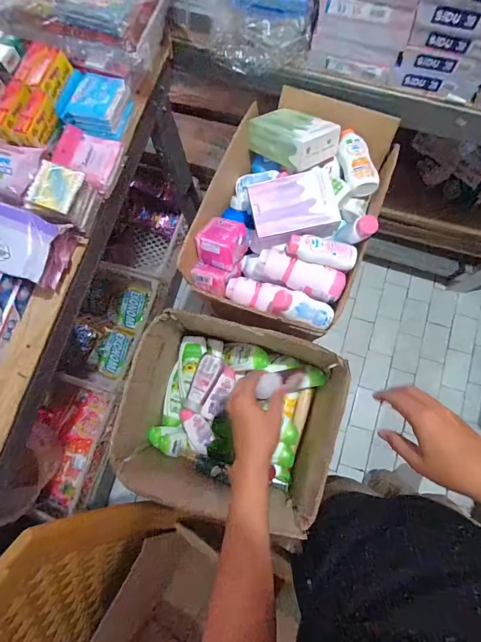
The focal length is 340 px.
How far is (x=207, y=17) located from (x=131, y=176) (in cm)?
68.8

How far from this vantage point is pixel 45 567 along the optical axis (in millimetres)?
523

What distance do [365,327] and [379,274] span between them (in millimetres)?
227

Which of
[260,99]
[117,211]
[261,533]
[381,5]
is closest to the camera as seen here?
[261,533]

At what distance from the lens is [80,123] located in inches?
24.03

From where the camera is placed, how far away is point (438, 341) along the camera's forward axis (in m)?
1.335

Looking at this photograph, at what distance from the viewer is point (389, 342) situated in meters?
1.347

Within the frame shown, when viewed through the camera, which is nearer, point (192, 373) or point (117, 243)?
point (192, 373)

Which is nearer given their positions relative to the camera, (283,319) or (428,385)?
(283,319)

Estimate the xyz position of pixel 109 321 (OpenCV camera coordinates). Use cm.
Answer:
(-48.0, 0.0, 124.5)

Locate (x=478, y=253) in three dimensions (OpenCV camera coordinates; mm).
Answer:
(808, -229, 1151)

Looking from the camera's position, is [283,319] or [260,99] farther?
[260,99]

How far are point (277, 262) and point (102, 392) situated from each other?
83.4 centimetres

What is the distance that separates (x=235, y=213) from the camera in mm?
700

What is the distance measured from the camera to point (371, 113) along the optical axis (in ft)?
2.270

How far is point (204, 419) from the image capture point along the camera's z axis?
0.769m

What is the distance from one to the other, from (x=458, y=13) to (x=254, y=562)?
0.857m

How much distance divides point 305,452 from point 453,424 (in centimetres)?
40.1

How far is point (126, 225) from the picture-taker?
1287mm

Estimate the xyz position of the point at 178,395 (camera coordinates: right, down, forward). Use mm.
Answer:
(-145, 176, 795)

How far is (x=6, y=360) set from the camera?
0.566m

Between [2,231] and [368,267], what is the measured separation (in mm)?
1236

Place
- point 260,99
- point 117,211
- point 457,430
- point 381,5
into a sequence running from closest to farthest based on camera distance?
point 457,430 → point 381,5 → point 260,99 → point 117,211
